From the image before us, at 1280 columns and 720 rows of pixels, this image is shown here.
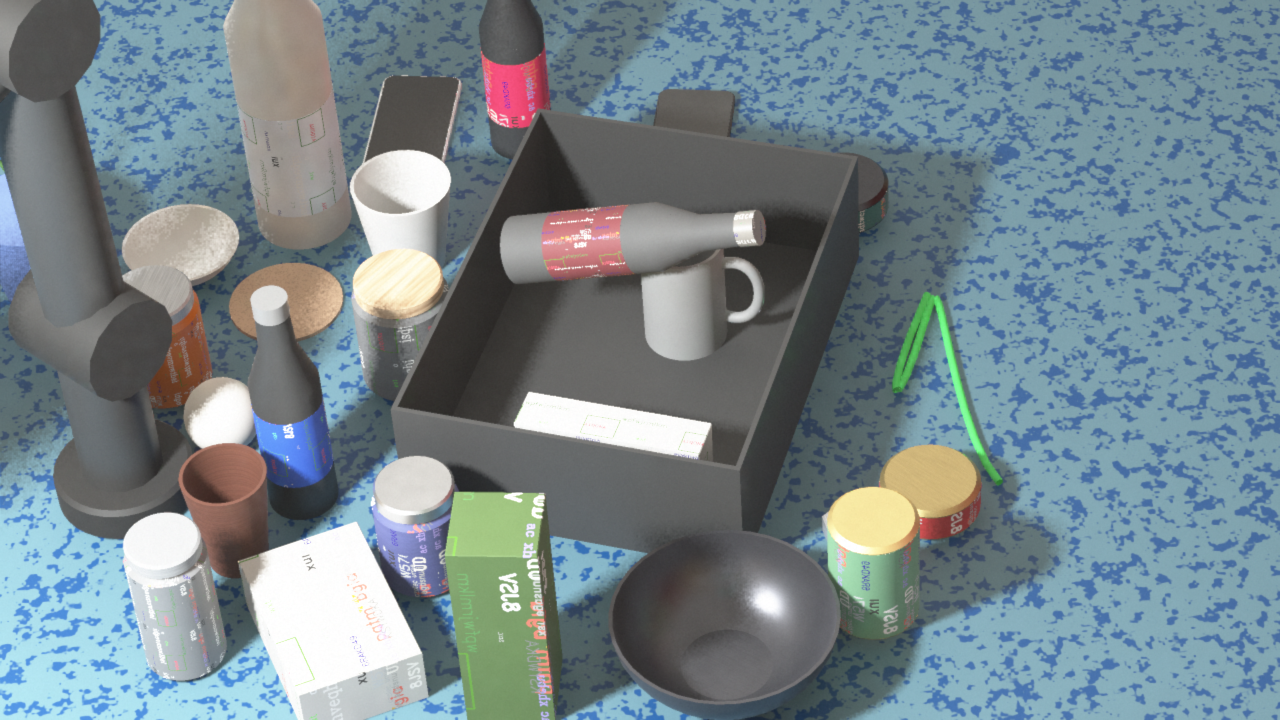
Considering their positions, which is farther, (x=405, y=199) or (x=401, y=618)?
(x=405, y=199)

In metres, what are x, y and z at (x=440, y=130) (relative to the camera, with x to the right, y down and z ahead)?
(-0.191, -0.220, 3.174)

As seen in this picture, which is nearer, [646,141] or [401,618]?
[401,618]

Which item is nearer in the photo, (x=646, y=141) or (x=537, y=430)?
(x=537, y=430)

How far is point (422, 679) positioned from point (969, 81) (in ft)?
2.960

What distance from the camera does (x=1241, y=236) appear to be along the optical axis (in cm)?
301.8

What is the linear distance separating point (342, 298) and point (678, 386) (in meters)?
0.332

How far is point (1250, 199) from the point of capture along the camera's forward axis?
3054 mm

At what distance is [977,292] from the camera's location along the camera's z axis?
9.787 feet

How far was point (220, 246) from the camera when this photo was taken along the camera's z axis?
306.9cm

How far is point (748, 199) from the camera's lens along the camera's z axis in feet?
9.879

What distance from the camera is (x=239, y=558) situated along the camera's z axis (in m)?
2.758

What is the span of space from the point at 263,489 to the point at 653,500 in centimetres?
32.1

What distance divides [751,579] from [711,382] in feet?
0.852

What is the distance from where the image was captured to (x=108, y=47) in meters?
3.307

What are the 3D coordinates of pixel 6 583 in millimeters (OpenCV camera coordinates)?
(-534, 188, 2788)

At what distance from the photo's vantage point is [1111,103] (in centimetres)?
316.3
